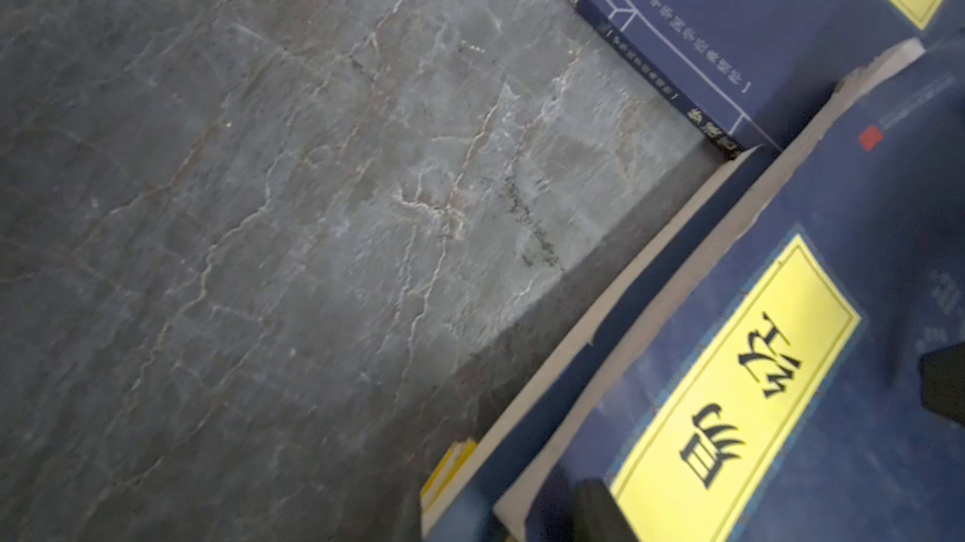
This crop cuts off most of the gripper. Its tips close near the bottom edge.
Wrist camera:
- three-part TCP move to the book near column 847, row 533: Right: 95 millimeters / down: 33 millimeters / forward: 16 millimeters.
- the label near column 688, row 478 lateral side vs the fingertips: Right.
